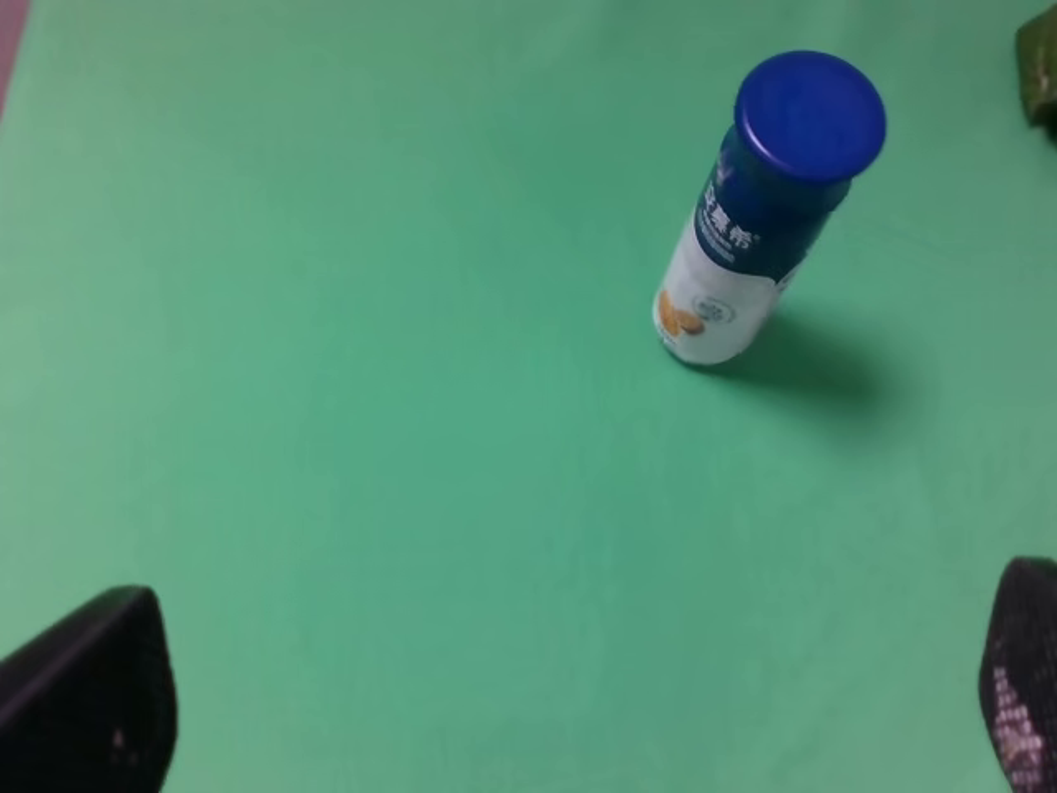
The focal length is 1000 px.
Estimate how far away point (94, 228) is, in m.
0.478
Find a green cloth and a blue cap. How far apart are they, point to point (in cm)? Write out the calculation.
Green cloth: at (342, 389), depth ≈ 46.4 cm
Blue cap: at (810, 111), depth ≈ 32.3 cm
Gap in the image plane ≈ 19.6 cm
Depth gap = 46.4 - 32.3 = 14.1 cm
Total distance = √(gap in the image plane² + depth gap²) = √(19.6² + 14.1²) = 24.1 cm
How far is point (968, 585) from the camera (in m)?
0.457
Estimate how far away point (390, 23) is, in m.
0.527
